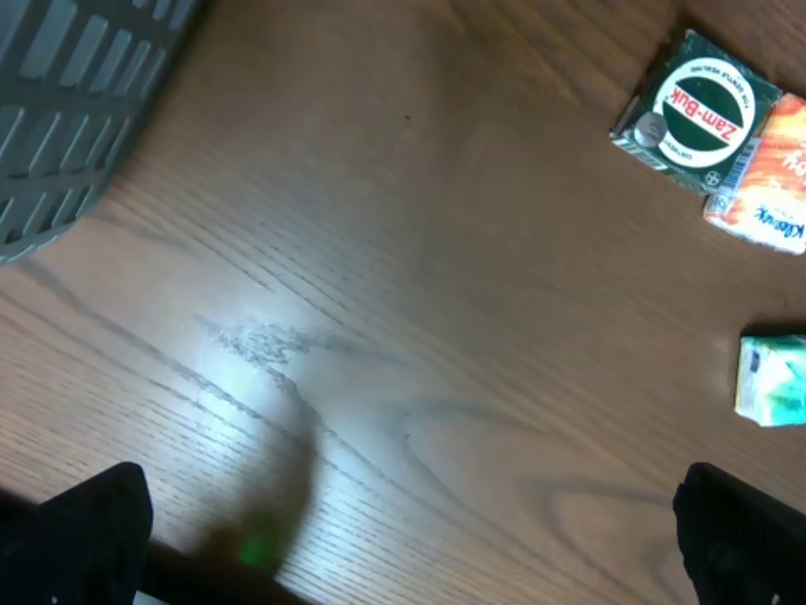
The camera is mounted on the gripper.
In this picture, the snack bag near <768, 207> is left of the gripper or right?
It's right for the snack bag near <768, 207>.

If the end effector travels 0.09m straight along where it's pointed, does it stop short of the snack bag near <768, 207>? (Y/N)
Y

